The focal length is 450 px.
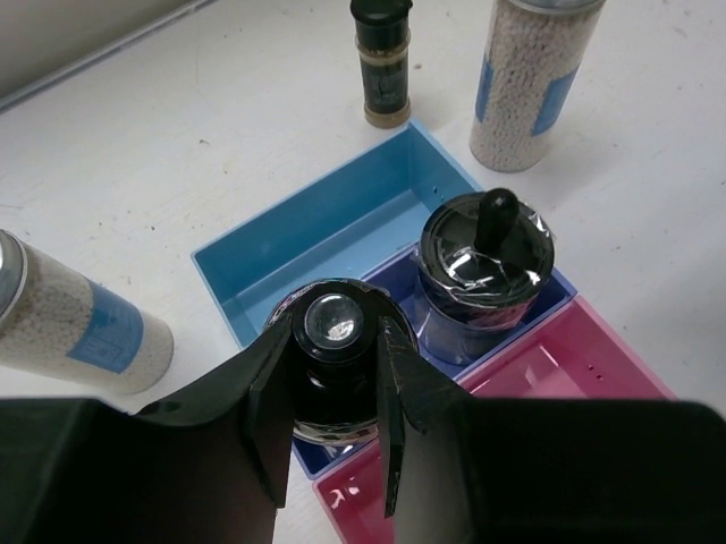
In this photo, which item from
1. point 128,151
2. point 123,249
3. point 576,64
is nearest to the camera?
point 576,64

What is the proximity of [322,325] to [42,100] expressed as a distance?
486mm

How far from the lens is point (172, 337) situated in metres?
0.329

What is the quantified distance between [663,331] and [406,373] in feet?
0.905

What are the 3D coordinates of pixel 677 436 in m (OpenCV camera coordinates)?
(0.023, 0.012, 0.032)

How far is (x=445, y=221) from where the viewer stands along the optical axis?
0.211m

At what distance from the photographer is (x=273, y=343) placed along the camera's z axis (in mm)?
114

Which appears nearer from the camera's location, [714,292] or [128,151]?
[714,292]

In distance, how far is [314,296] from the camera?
0.128 meters

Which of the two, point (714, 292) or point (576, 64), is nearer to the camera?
point (576, 64)

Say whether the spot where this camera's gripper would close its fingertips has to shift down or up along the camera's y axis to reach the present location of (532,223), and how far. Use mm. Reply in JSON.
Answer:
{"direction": "up", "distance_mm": 41}

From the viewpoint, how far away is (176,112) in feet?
1.370

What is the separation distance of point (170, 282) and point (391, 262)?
19.1cm

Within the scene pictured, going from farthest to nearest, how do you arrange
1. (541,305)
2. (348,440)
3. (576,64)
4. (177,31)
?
(177,31), (576,64), (541,305), (348,440)

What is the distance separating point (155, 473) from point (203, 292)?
30.6cm

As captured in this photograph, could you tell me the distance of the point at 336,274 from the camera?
0.330 metres

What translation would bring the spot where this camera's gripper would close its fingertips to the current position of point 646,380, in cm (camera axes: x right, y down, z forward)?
(14.7, 3.4, 6.4)

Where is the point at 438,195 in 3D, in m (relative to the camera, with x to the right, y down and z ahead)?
(0.059, -0.057, 0.315)

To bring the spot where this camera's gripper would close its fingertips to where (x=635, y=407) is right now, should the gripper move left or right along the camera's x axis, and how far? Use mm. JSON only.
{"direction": "right", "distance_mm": 27}

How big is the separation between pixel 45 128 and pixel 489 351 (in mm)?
461

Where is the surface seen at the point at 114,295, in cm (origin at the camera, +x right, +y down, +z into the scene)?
(-14.9, 1.2, 27.4)

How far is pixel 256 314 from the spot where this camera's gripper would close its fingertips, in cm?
18.5

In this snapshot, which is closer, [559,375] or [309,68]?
[559,375]

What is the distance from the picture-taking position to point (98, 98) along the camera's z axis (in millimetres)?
439

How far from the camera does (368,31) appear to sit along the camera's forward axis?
298 mm

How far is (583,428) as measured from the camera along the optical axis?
32 mm

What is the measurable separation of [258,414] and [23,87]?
56.6 cm
